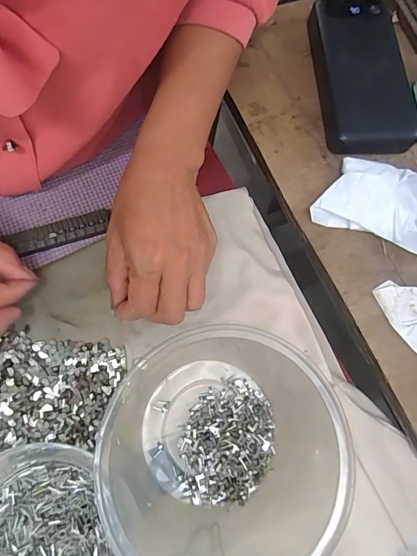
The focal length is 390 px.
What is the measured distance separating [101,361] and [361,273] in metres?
0.210

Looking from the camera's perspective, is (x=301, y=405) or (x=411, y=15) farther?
(x=411, y=15)

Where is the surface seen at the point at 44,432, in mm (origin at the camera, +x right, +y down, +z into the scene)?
(-114, 105, 278)

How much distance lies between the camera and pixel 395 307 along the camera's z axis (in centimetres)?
29.5

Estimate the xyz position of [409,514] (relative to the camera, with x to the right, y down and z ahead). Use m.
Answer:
(0.144, 0.168, 0.301)

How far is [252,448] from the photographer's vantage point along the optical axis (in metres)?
0.297

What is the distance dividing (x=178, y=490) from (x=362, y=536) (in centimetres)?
13.1

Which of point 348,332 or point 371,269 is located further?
point 348,332

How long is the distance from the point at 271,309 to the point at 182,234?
0.100m

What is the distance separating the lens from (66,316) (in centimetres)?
30.0

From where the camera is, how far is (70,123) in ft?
0.836

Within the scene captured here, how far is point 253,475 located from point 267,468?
11mm

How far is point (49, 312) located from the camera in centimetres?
29.9

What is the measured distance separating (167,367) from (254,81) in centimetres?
26.4

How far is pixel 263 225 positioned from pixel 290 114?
10.4cm

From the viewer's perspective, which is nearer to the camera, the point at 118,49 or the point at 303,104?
the point at 118,49

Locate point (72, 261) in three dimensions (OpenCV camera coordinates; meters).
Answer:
(-0.111, -0.014, 0.314)

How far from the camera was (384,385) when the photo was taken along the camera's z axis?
295 mm

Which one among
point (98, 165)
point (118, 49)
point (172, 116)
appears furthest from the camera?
point (98, 165)

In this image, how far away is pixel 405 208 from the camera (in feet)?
1.024

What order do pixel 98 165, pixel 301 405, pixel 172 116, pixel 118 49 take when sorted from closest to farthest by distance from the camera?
pixel 118 49, pixel 172 116, pixel 301 405, pixel 98 165

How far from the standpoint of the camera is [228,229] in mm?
333

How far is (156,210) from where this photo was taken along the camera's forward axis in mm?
253
